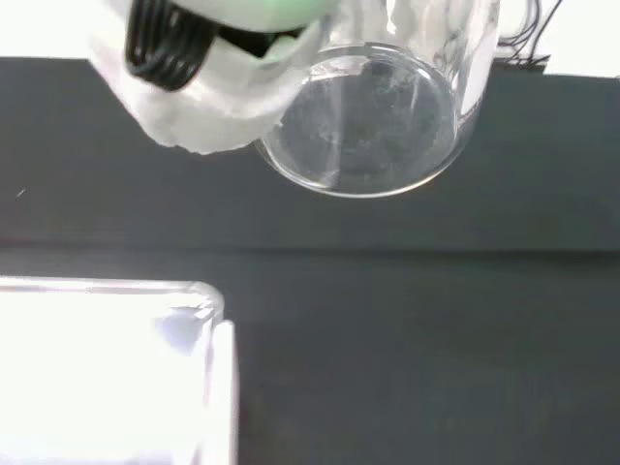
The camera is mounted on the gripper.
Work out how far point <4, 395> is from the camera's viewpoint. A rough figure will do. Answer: around 310 mm
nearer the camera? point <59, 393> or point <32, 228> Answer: point <59, 393>
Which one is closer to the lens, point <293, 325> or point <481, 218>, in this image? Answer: point <293, 325>
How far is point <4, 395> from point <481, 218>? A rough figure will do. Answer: around 345 mm
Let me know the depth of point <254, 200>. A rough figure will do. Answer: around 463 mm
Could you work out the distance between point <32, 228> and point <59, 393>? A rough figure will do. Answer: around 151 mm
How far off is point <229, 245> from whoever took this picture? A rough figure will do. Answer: around 418 mm
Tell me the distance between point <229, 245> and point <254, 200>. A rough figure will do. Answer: around 59 mm
